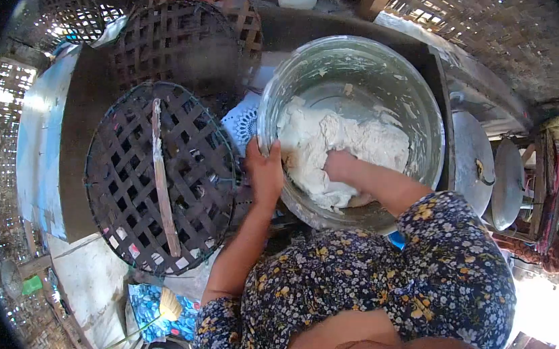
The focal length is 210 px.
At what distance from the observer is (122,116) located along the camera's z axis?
0.31 m

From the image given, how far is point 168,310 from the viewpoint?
1159 millimetres

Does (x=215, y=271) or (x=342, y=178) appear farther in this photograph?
(x=342, y=178)

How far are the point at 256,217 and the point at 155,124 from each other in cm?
23.6

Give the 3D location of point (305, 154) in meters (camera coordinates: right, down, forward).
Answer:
(0.054, -0.044, 0.440)

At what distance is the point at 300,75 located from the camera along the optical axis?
0.43m

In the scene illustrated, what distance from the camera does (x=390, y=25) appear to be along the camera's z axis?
0.42 meters

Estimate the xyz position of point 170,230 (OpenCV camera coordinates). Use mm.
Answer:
(-184, 93, 305)

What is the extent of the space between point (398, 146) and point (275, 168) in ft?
1.04

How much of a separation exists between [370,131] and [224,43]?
398mm

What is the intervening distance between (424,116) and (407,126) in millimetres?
73

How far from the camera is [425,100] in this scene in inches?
14.68

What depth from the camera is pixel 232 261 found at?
12.24 inches

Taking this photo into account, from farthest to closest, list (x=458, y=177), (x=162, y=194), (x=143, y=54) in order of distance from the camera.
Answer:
(x=458, y=177) → (x=143, y=54) → (x=162, y=194)

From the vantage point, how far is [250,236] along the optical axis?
1.047 feet

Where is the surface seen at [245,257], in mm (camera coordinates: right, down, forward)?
(-56, 133, 313)

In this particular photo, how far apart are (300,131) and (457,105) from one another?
1.831 ft

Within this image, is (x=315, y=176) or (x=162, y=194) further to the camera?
(x=315, y=176)

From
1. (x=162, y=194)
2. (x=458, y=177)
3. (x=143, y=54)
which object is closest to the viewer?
(x=162, y=194)

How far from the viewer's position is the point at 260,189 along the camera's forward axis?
1.072 ft

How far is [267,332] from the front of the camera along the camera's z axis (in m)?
0.18

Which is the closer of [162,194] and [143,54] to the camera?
[162,194]

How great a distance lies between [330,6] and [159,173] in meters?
0.57
